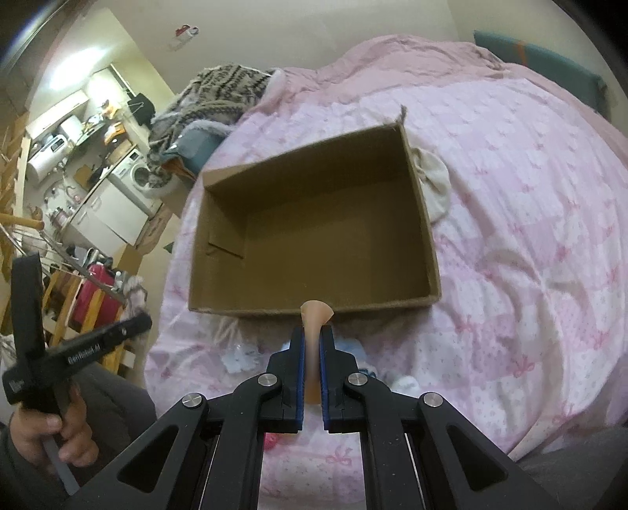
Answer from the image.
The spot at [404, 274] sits 27.5 centimetres from the camera.
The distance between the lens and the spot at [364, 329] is 26.6 centimetres.
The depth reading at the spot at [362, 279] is 29.6 centimetres.
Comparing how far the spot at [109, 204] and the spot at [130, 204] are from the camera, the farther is the spot at [130, 204].
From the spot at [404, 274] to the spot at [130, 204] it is 301.6 centimetres.
